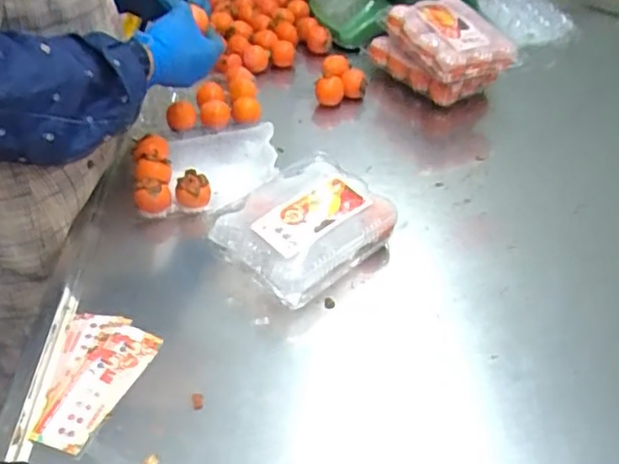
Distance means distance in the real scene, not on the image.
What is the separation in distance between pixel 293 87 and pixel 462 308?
552 millimetres

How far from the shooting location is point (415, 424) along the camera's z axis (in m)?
0.584

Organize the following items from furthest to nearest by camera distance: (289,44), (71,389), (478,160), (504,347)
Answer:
(289,44) > (478,160) > (504,347) > (71,389)

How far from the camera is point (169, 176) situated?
0.759 m

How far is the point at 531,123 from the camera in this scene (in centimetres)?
134.2

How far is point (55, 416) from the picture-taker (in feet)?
1.831

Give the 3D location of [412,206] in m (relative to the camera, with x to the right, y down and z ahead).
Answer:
(0.133, -0.033, 0.808)

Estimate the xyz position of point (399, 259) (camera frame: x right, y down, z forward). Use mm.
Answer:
(107, 32, 742)

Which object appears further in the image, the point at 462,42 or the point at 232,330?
the point at 462,42

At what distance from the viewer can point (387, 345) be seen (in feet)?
2.141

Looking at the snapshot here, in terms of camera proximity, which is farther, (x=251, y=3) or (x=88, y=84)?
(x=251, y=3)

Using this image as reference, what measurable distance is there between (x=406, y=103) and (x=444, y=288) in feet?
1.369

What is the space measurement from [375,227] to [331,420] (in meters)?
0.232

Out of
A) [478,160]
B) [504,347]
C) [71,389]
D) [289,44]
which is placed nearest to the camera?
[71,389]

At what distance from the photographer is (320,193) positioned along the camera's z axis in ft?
2.320

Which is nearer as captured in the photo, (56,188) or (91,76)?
(91,76)

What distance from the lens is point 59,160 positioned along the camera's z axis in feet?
1.932

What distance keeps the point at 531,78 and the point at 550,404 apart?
812mm

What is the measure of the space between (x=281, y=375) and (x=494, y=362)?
0.702 feet

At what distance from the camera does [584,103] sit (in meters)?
1.320

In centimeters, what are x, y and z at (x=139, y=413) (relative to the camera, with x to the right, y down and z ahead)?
(-15.6, 16.6, 57.3)

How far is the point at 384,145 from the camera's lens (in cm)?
94.3

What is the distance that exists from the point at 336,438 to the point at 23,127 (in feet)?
1.289
